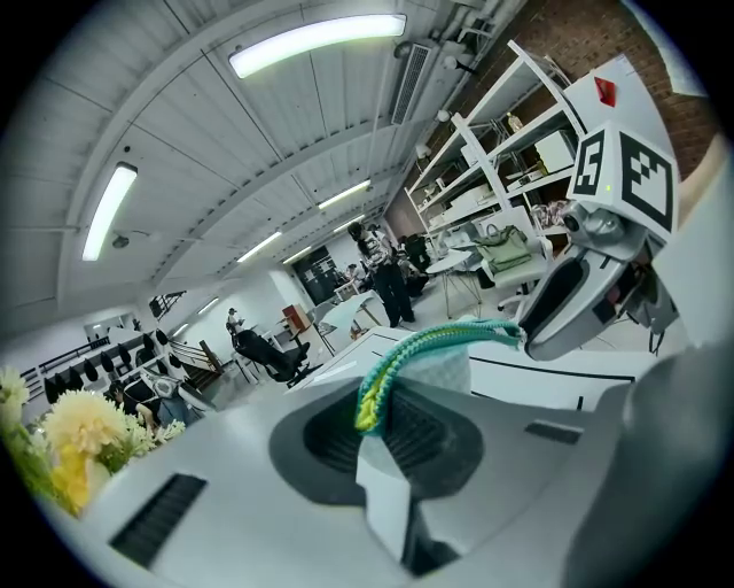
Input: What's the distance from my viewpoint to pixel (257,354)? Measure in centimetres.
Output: 168.8
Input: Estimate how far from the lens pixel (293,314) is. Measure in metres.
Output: 4.580
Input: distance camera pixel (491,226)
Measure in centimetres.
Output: 144.0
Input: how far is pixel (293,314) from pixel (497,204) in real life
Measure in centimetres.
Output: 490.8
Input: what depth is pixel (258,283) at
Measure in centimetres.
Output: 436.7
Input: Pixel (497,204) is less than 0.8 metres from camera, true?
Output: No
